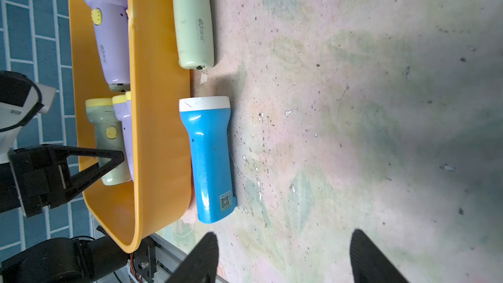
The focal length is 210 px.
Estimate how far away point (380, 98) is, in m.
0.138
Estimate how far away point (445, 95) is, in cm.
11.8
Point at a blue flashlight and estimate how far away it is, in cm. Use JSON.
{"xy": [209, 154], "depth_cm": 19.6}
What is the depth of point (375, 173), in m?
0.142
